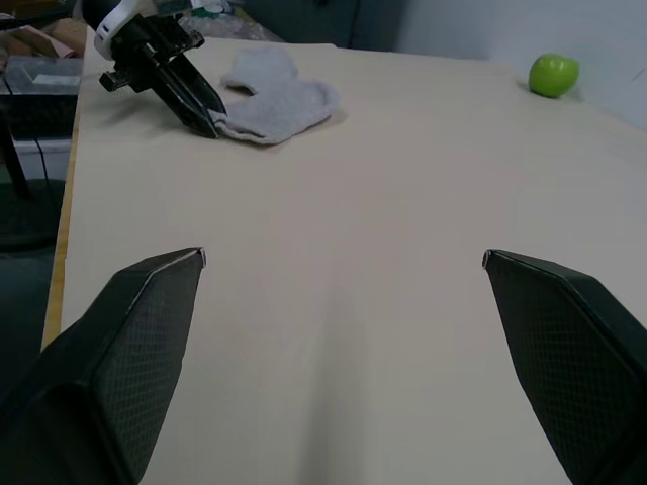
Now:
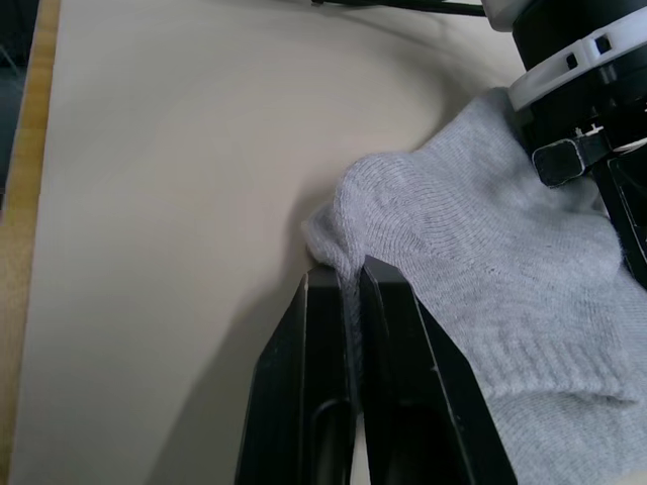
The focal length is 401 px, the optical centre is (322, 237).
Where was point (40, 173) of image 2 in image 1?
[64, 315]
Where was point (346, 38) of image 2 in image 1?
[245, 199]
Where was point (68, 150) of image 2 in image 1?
[77, 301]
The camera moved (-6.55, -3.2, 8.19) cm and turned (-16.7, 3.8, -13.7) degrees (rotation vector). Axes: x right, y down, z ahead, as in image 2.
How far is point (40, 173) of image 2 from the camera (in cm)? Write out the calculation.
Match in image 1: (64, 315)
Lens distortion: small
With the camera's turn undone = (64, 315) rotated by (16.7, -3.8, 13.7) degrees = (25, 129)
Shift in y = 129 - 173 = -44 px
Pixels from centre = 129 - 237 = -108 px
Depth = (focal length * move down - pixels from centre * move ahead) / shift = (401 * (-3.2) - (-108) * 8.19) / (-44) = (-1283.2 - (-884.52)) / (-44) = -398.68 / (-44) = 9.1 cm
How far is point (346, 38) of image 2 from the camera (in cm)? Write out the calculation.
Match in image 1: (245, 199)
Lens distortion: small
With the camera's turn undone = (245, 199) rotated by (16.7, -3.8, 13.7) degrees = (237, 51)
Shift in x = 237 - 346 = -109 px
Pixels from centre = 237 - 322 = -85 px
Depth = (focal length * move right - pixels from centre * move ahead) / shift = (401 * (-6.55) - (-85) * 8.19) / (-109) = (-2626.55 - (-696.15)) / (-109) = -1930.4 / (-109) = 17.7 cm
